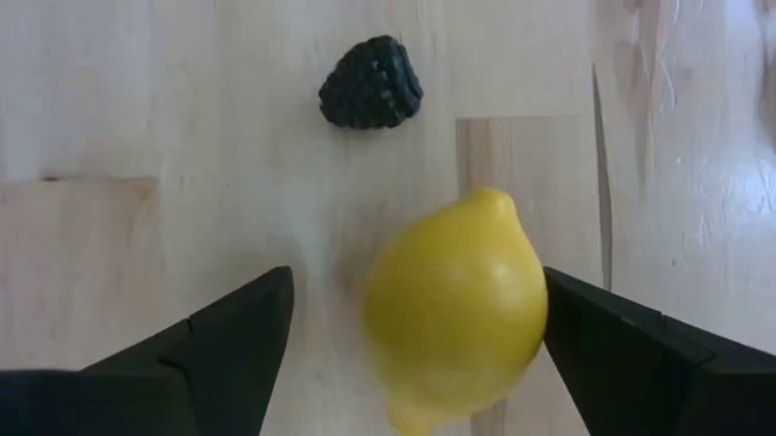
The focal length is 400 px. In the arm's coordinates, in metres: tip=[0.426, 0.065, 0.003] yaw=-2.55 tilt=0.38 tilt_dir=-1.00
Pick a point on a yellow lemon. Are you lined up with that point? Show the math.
Yellow lemon: pixel (455, 308)
Going straight down, the gripper lands at: (422, 283)
Offset right in the picture ≈ 0.003 m
Offset up in the picture ≈ -0.001 m
Picture right, in the arm's axes = (cos(yaw), sin(yaw)) = (cos(-2.55), sin(-2.55)) = (-0.830, -0.558)
Picture up, in the arm's axes = (-sin(yaw), cos(yaw)) = (0.558, -0.830)
Move = offset right * picture right + offset up * picture up = 0.003 * (-0.830, -0.558) + (-0.001) * (0.558, -0.830) = (-0.003, -0.001) m
New position = tip + move = (0.426, 0.065) + (-0.003, -0.001) = (0.423, 0.064) m
Length of the move = sqrt((-0.003)^2 + (-0.001)^2) = 0.003 m
Lined up (within 0.02 m)? 0.003 < 0.02, so yes
